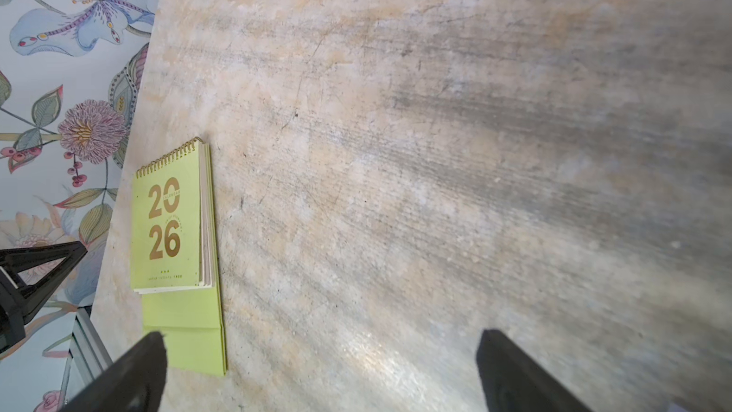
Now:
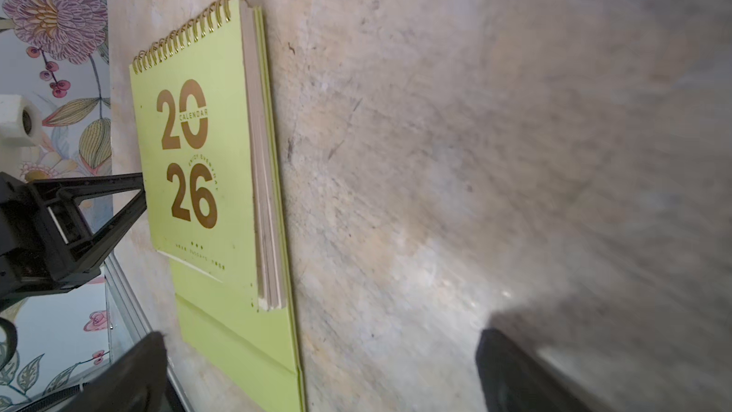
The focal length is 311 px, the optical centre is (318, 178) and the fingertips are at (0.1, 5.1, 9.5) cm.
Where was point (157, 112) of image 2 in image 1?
[148, 197]
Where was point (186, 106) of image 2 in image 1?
[168, 191]
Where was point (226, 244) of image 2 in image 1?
[184, 260]
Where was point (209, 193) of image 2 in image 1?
[176, 235]
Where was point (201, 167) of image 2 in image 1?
[173, 221]
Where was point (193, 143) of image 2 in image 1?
[169, 210]
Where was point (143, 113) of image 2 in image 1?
[138, 200]
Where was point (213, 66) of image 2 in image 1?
[184, 170]
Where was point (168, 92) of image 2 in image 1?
[158, 185]
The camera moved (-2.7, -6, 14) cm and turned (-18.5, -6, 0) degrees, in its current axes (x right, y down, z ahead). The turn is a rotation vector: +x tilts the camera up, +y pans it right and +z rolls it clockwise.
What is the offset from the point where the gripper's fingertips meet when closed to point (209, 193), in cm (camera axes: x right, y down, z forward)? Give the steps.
Same point in image 1: (176, 235)
Lens distortion: small, but non-square pixels can throw off triangulation
Depth ~ 17.2 cm
Right of the camera = (x - centre x) * depth / focal length = (209 - 318) * 17.2 / 311 = -6.0 cm
Down from the camera = (y - centre y) * depth / focal length = (193 - 178) * 17.2 / 311 = 0.8 cm
From the fingertips = (right, down, depth) - fingertips = (-6.0, 0.8, 17.2) - (0.1, 5.1, 9.5) = (-6.1, -4.3, 7.7) cm
Is that point where the fingertips would close? no
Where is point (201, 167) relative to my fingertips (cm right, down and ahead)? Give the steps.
Same point in image 1: (173, 221)
Lens distortion: small, but non-square pixels can throw off triangulation
Depth ~ 17.5 cm
Right of the camera = (x - centre x) * depth / focal length = (201 - 318) * 17.5 / 311 = -6.6 cm
Down from the camera = (y - centre y) * depth / focal length = (167 - 178) * 17.5 / 311 = -0.6 cm
From the fingertips = (right, down, depth) - fingertips = (-6.6, -0.6, 17.5) - (0.1, 5.1, 9.5) = (-6.7, -5.7, 8.0) cm
Is that point where the fingertips would close? no
